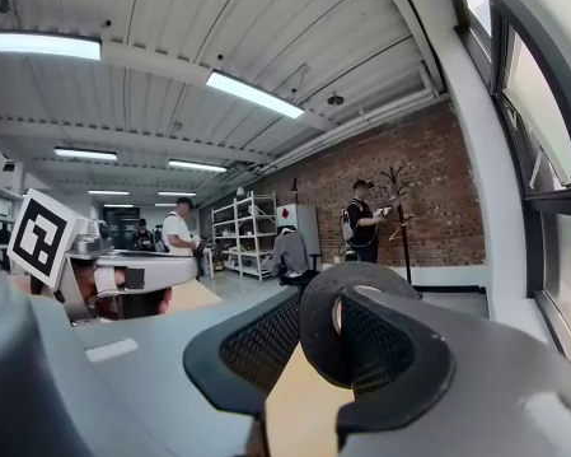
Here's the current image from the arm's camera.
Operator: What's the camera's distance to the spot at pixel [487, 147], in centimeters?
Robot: 80.2 cm
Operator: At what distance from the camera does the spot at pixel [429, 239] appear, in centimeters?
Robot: 213.5 cm
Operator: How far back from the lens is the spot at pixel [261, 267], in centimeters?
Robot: 466.7 cm
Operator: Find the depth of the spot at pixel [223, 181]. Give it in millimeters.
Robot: 5613 mm
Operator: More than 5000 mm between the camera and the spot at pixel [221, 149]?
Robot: Nope
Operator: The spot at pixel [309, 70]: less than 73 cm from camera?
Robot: Nope
